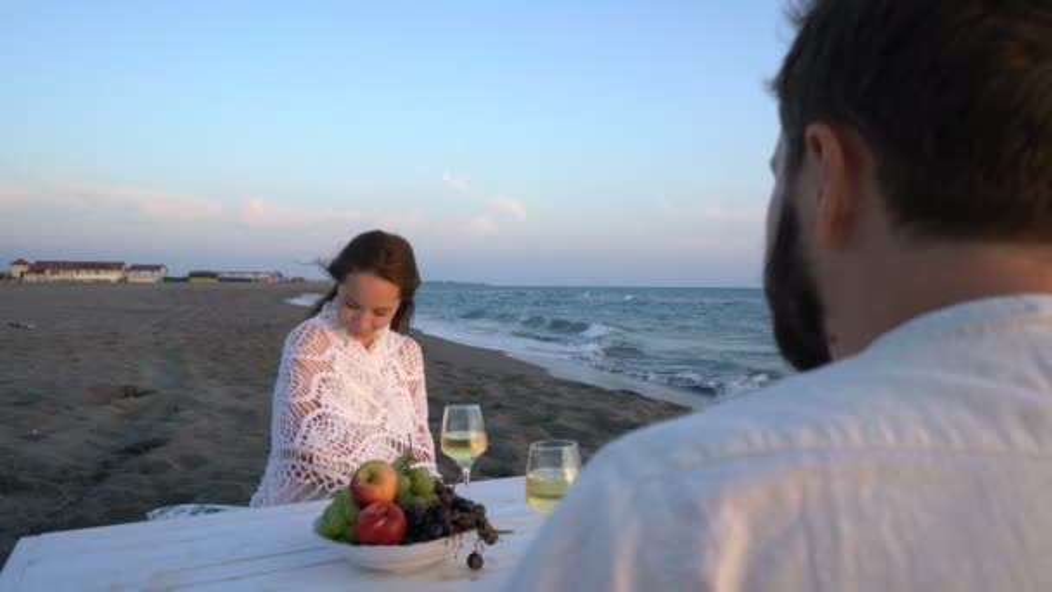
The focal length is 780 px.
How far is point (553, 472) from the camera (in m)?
2.076
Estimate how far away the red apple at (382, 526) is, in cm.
190.6
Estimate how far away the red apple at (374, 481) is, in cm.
193.9
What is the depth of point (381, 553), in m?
1.898
